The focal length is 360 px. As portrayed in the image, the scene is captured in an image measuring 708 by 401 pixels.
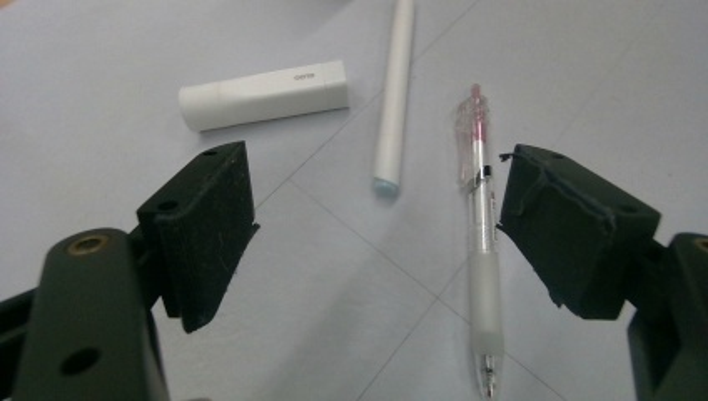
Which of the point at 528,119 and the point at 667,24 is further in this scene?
the point at 667,24

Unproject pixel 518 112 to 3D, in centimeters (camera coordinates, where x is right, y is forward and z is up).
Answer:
(8.7, 19.2, 4.7)

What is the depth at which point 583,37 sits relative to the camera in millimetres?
212

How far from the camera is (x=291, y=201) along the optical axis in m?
0.183

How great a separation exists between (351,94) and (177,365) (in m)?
0.161

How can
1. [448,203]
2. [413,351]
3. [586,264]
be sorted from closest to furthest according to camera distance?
1. [586,264]
2. [413,351]
3. [448,203]

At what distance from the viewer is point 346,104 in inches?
7.98

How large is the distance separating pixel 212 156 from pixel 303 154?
99mm

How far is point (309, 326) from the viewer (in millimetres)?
154

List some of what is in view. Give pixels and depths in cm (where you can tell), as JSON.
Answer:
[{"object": "white marker", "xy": [396, 101], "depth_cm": 19.6}, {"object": "clear pen", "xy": [483, 251]}]

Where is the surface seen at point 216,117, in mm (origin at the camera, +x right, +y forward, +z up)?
(-75, 198, 45)

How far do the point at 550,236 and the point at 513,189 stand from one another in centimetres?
1.9

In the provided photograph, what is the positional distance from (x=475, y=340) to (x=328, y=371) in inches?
2.35

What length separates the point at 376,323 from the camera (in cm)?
15.2

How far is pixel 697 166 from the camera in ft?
0.554

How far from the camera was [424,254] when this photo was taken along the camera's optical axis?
164 millimetres

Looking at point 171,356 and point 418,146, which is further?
point 418,146

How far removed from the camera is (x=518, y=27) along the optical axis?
22.1 centimetres
